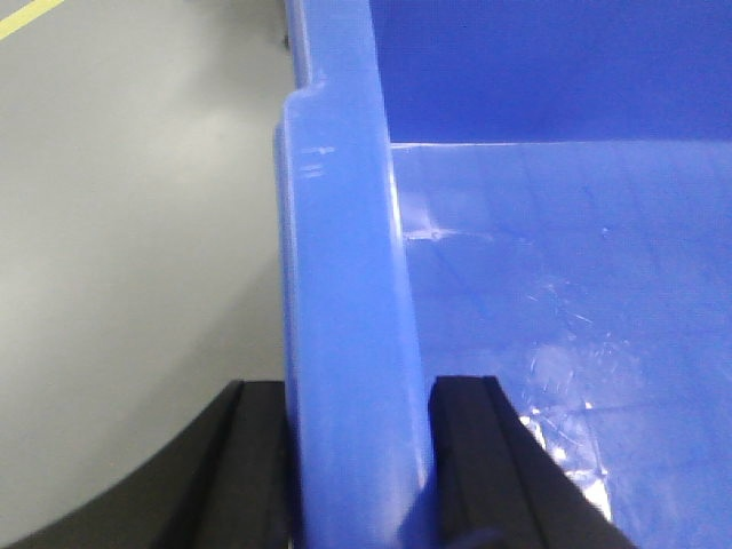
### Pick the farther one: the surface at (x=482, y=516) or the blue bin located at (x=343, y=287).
the blue bin located at (x=343, y=287)

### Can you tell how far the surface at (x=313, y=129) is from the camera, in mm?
about 109 millimeters

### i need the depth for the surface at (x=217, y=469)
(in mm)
about 83 millimeters

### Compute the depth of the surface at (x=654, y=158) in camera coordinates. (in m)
about 0.35 meters

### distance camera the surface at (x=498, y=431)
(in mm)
about 89 millimeters

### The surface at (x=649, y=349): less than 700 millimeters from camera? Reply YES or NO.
YES

